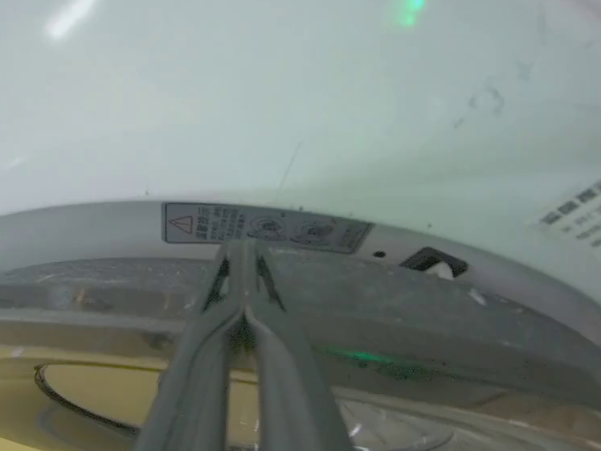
(1) Of the point at (181,0) and the point at (518,161), which has the smaller depth?
Solution: point at (181,0)
(2) Depth of the point at (226,126) from the viewer in m? Number only.
Solution: 0.098
(3) Range to the point at (23,72) in m? Number only.
Solution: 0.092
(4) Given 0.03 m, is the point at (349,3) nearer the camera than that?
Solution: No
(5) Distance between the point at (349,3) and the point at (518,161) please
(in m) Number only.
Solution: 0.059
